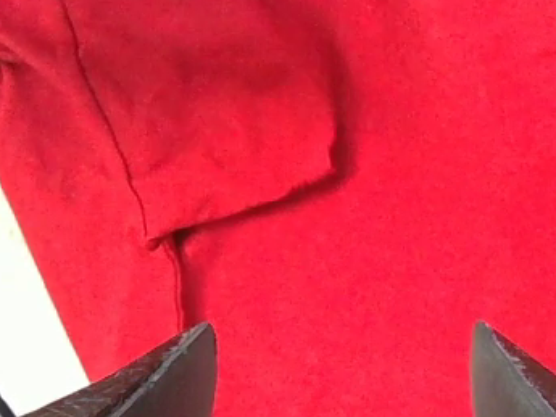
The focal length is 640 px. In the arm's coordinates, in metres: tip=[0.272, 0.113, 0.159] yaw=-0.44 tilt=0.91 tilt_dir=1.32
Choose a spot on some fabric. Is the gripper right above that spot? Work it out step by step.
Fabric: pixel (340, 121)
Where the gripper would land: (430, 306)
Offset right in the image ≈ -0.042 m
Offset up in the image ≈ 0.086 m
Image right, in the arm's axes = (cos(yaw), sin(yaw)) = (cos(-0.44), sin(-0.44)) = (0.905, -0.426)
Image up, in the arm's axes = (-sin(yaw), cos(yaw)) = (0.426, 0.905)
Move = offset right * image right + offset up * image up = -0.042 * (0.905, -0.426) + 0.086 * (0.426, 0.905) = (-0.001, 0.096) m
New position = tip + move = (0.272, 0.113) + (-0.001, 0.096) = (0.271, 0.209) m
Length of the move = sqrt((-0.001)^2 + 0.096^2) = 0.096 m
Lined up (within 0.02 m)? 0.096 >= 0.02, so no
